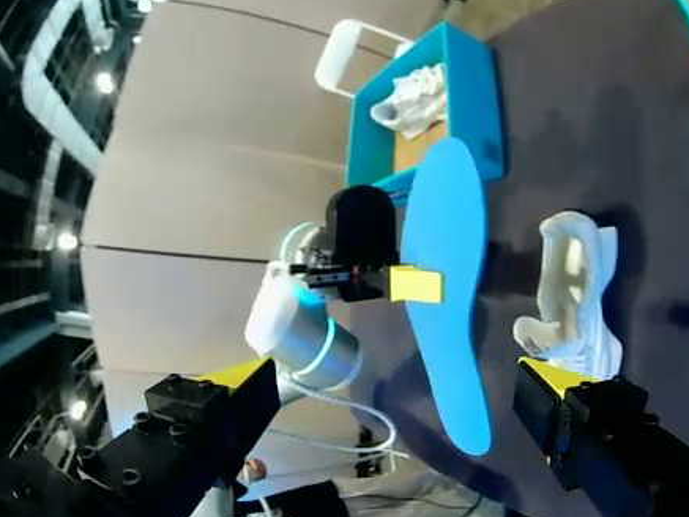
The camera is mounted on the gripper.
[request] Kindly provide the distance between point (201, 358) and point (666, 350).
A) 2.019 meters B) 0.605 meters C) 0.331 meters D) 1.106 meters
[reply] A)
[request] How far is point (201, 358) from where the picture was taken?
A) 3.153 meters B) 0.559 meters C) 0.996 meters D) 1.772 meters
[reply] D)
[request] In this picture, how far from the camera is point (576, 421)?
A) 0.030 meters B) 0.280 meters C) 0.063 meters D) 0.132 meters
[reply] C)
